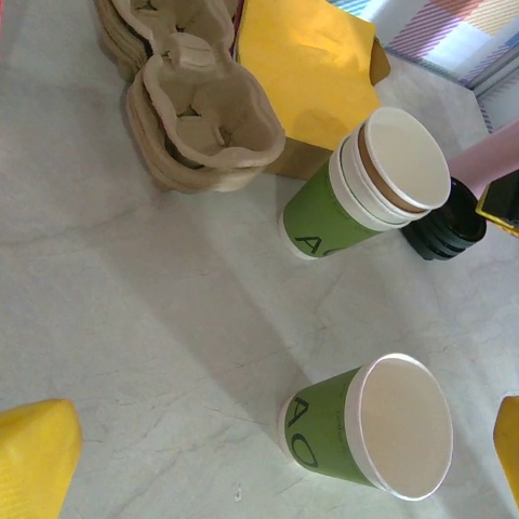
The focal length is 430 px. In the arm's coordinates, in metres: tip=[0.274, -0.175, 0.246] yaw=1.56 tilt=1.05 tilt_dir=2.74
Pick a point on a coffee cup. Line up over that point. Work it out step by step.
Coffee cup: at (375, 433)
Spot straight below the gripper: (79, 459)
Error right in the picture ≈ 0.188 m
Error up in the picture ≈ 0.020 m
Picture right, in the arm's axes = (cos(yaw), sin(yaw)) = (cos(1.56), sin(1.56)) = (0.011, 1.000)
Picture up, in the arm's axes = (-sin(yaw), cos(yaw)) = (-1.000, 0.011)
Move = error right × picture right + error up × picture up = 0.188 × (0.011, 1.000) + 0.020 × (-1.000, 0.011) = (-0.018, 0.188) m
New position = tip + move = (0.274, -0.175) + (-0.018, 0.188) = (0.256, 0.013) m
Distance to move = √((-0.018)² + 0.188²) = 0.189 m
Lined up before the move (within 0.02 m)? 0.189 ≥ 0.02, so no
